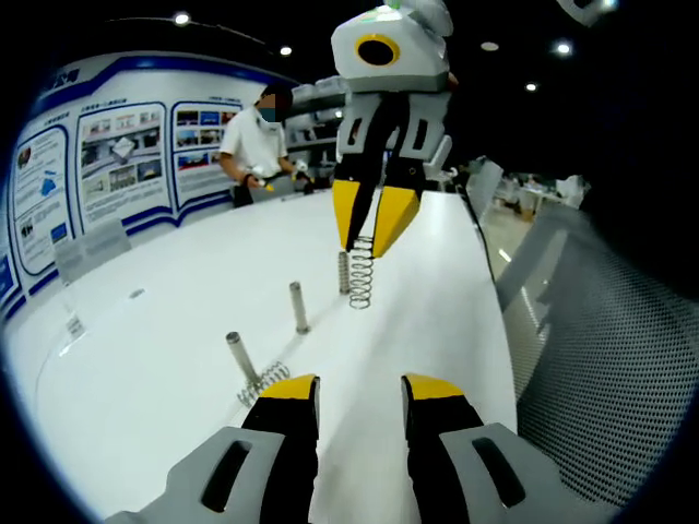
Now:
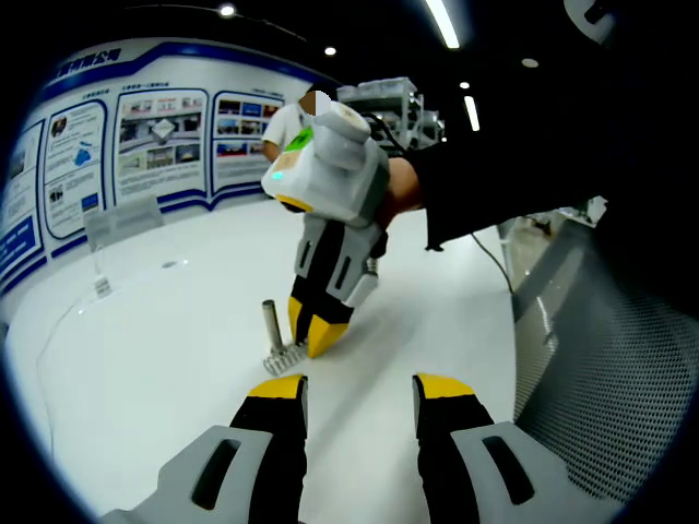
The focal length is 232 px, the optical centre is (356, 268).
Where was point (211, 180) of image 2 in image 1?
[175, 195]
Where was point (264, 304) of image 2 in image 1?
[229, 337]
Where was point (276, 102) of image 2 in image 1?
[234, 107]
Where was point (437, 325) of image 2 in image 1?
[421, 330]
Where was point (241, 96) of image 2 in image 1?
[199, 105]
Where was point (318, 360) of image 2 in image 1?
hidden
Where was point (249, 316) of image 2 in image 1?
[220, 344]
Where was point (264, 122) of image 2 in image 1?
[223, 130]
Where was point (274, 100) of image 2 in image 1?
[231, 106]
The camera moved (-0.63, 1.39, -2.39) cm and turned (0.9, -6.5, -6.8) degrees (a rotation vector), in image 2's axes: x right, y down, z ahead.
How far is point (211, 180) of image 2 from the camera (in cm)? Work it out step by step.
In image 1: (175, 195)
Lens distortion: too large to triangulate
Estimated depth ≈ 181.3 cm
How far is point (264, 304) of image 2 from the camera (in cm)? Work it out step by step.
In image 1: (229, 337)
Lens distortion: too large to triangulate
Estimated depth ≈ 18.2 cm
